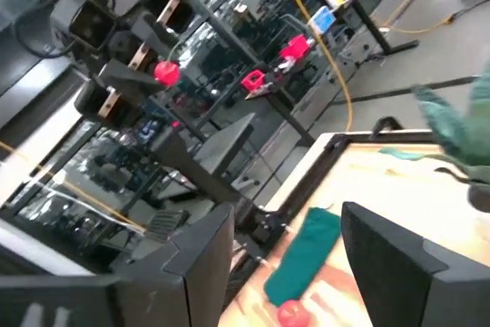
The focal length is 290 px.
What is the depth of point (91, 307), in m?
0.036
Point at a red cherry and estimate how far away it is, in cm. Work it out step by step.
Location: (292, 313)
Opposite edges: (278, 313), (308, 313)
Size in the image = 308 - 278 = 30 px
Actual size ≈ 5.6 cm
Depth = focal length · actual size / size in the image = 290 · 5.6 / 30 = 54.1 cm
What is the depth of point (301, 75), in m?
4.554
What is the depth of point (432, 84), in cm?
226.5
